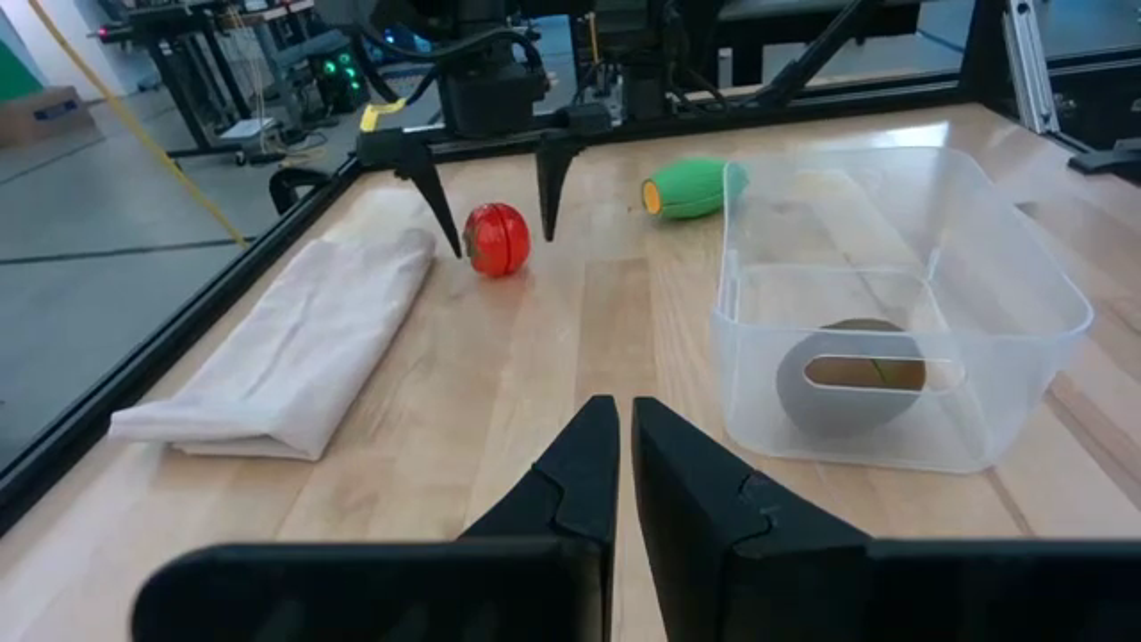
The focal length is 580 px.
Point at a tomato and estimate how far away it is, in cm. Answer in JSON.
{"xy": [496, 234], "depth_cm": 42.7}
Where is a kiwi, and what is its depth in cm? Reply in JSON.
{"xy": [833, 409], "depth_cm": 25.4}
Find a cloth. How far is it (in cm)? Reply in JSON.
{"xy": [259, 407], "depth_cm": 33.4}
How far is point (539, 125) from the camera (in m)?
0.428
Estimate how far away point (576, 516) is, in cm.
6.3
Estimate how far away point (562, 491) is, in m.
0.069
